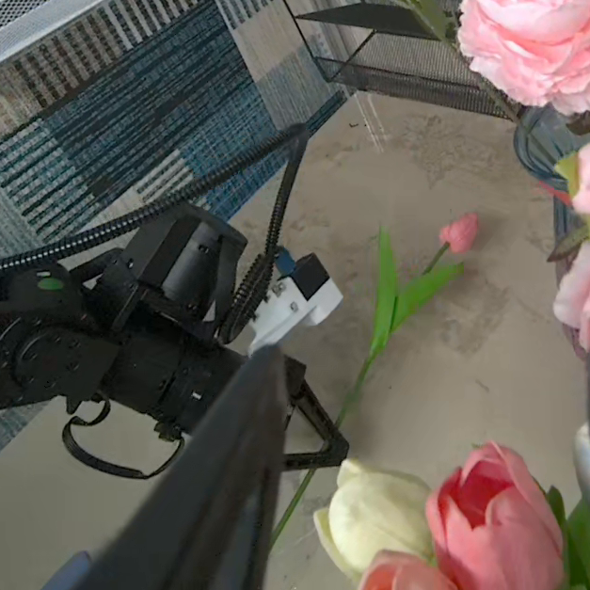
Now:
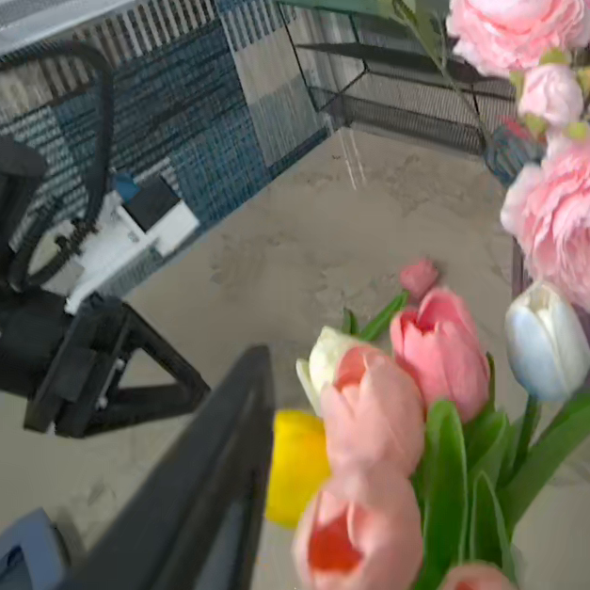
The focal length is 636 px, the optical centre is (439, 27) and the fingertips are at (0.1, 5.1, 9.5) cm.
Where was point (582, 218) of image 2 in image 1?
out of view
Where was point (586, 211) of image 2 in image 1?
out of view
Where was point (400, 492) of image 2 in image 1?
out of view
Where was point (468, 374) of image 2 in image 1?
[535, 571]
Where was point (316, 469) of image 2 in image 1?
out of view
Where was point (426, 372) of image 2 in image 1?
[481, 578]
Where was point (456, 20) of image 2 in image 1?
[470, 32]
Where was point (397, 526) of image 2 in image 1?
out of view
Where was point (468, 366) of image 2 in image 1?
[534, 558]
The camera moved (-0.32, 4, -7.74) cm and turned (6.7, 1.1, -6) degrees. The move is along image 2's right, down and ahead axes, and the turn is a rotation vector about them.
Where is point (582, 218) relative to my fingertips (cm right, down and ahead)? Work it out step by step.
In image 1: out of view, so can't triangulate
Depth by eye ≈ 25.8 cm
Right of the camera ≈ 5.8 cm
Down from the camera ≈ 7.3 cm
From the fingertips = (right, down, depth) - fingertips = (5.8, 7.3, 25.8) - (0.1, 5.1, 9.5) = (5.7, 2.2, 16.3) cm
Between the fingers? no
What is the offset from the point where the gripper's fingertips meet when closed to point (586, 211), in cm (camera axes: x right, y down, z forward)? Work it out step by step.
In image 1: out of view, so can't triangulate
Depth by eye ≈ 25.7 cm
Right of the camera ≈ 6.0 cm
Down from the camera ≈ 7.0 cm
From the fingertips = (right, down, depth) - fingertips = (6.0, 7.0, 25.7) - (0.1, 5.1, 9.5) = (5.9, 1.9, 16.2) cm
Between the fingers? no
